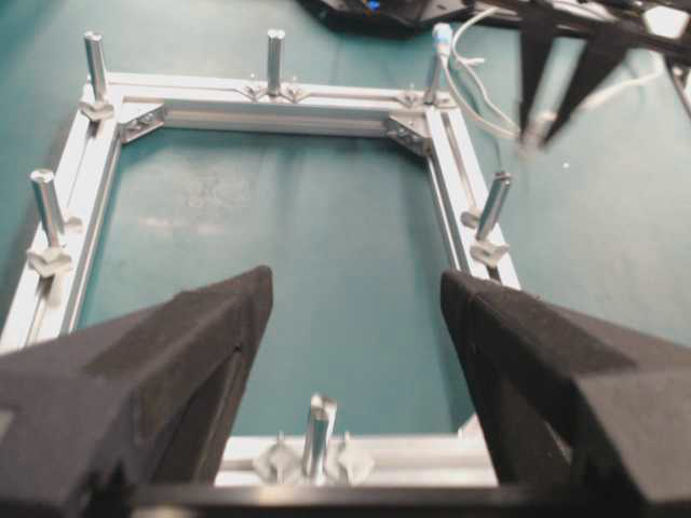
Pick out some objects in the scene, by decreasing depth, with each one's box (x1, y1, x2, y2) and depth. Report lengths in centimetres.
silver aluminum frame: [0, 73, 519, 485]; 56.6 cm
metal cylindrical peg: [423, 53, 443, 105]; 56.3 cm
white cable: [433, 24, 517, 139]; 55.0 cm
metal cylindrical peg: [267, 29, 285, 96]; 53.0 cm
metal cylindrical peg: [84, 31, 108, 101]; 50.1 cm
metal cylindrical peg: [476, 172, 511, 241]; 43.0 cm
metal cylindrical peg: [30, 169, 65, 247]; 38.2 cm
silver aluminum frame: [215, 428, 498, 487]; 34.7 cm
metal cylindrical peg: [302, 394, 337, 485]; 29.4 cm

